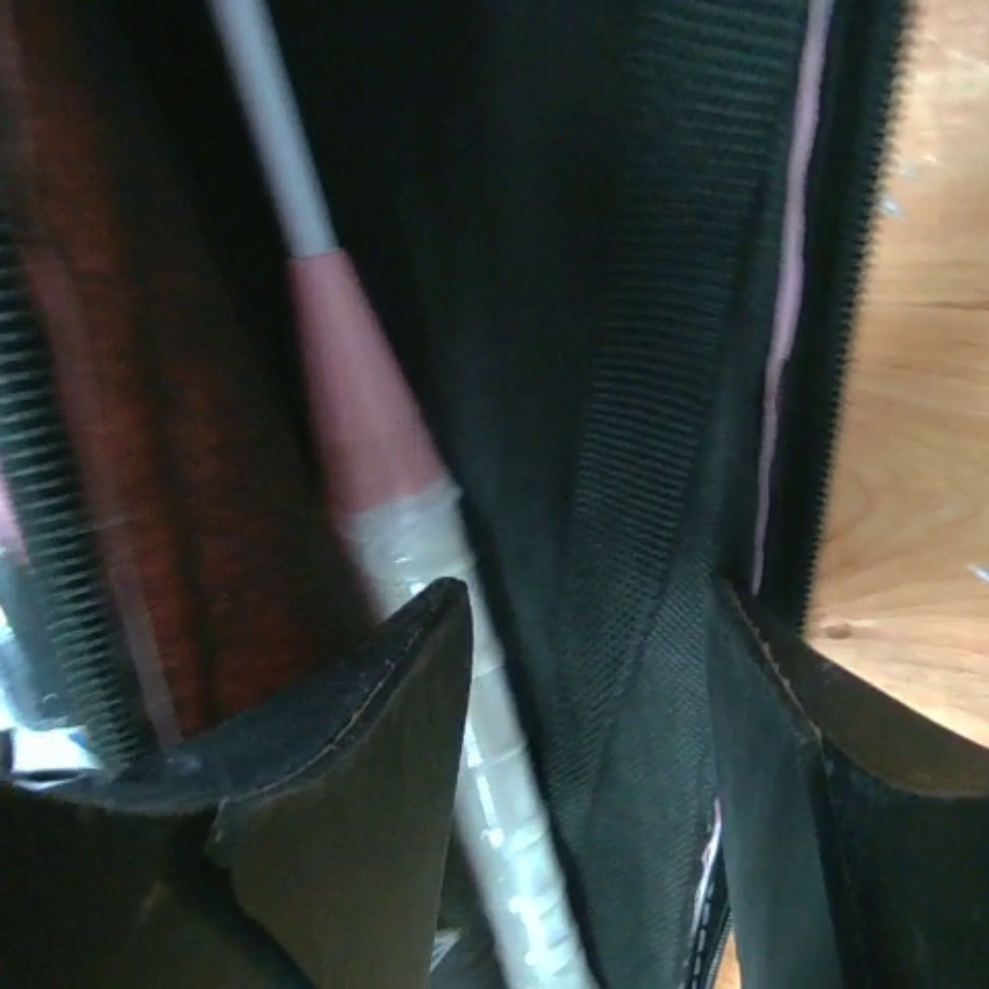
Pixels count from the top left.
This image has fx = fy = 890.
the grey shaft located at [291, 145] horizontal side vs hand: Left
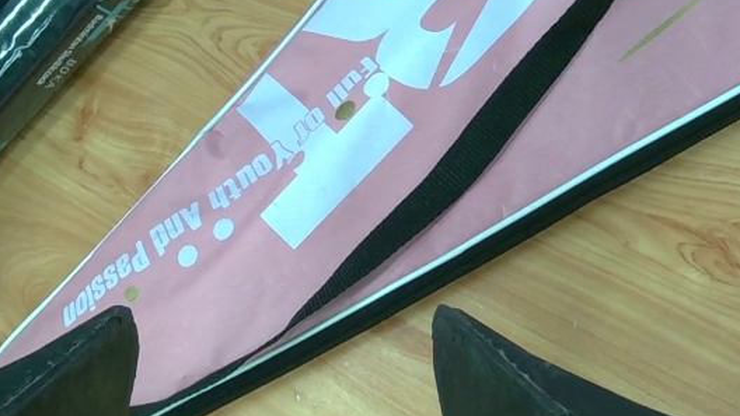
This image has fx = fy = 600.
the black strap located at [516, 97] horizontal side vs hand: Right
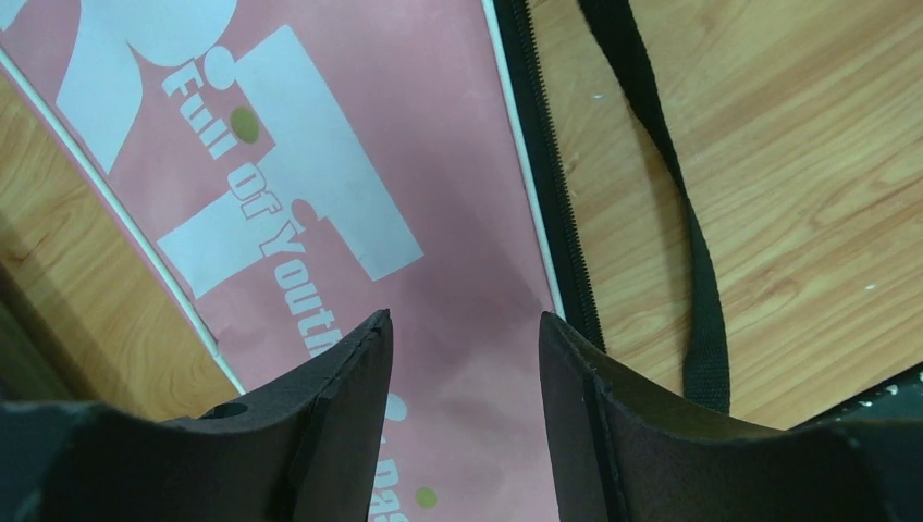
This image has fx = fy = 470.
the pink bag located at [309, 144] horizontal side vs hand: Left
